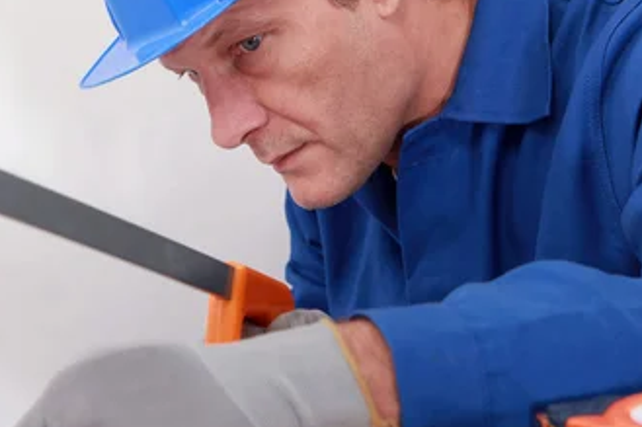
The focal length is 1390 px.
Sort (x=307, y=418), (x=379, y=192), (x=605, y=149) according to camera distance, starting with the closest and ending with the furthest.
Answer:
1. (x=307, y=418)
2. (x=605, y=149)
3. (x=379, y=192)

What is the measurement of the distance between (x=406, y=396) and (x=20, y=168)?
967 millimetres

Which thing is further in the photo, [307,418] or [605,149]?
[605,149]

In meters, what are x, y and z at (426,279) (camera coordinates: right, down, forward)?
(0.10, 0.06, 1.28)

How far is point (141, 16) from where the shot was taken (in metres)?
1.10

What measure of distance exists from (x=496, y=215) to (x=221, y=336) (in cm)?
32

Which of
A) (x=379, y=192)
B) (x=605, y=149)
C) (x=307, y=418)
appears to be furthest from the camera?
(x=379, y=192)

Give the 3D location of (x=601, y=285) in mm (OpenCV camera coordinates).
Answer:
(171, 44, 841)

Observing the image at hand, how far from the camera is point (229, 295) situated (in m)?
1.02

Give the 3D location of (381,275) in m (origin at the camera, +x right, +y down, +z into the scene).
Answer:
(0.06, 0.06, 1.42)

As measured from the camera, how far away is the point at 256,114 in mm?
1163

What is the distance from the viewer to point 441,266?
4.14ft

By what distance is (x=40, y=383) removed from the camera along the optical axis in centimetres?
169

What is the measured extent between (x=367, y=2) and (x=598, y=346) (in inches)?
18.8

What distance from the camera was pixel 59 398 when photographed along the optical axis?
29.0 inches

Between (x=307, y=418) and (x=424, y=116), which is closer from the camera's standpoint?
(x=307, y=418)

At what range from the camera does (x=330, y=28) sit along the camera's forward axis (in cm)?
115

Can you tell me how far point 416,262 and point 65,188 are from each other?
0.56 metres

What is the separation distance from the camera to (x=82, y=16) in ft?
5.40

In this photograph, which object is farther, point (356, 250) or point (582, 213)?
point (356, 250)

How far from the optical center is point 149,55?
110cm

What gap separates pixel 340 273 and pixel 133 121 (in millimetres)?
356

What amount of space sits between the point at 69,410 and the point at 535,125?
603 mm
